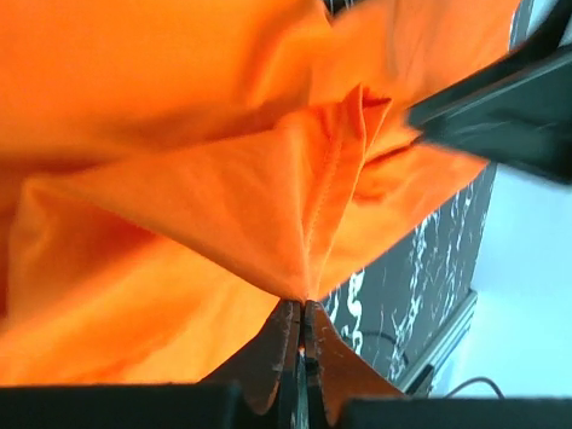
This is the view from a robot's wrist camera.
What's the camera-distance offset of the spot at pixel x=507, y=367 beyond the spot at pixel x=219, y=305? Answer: approximately 590 mm
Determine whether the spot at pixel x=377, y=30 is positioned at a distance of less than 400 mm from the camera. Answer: yes
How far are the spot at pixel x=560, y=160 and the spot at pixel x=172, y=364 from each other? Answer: approximately 205 mm
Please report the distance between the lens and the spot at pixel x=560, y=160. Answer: approximately 220 mm
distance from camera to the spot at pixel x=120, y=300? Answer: approximately 178 mm
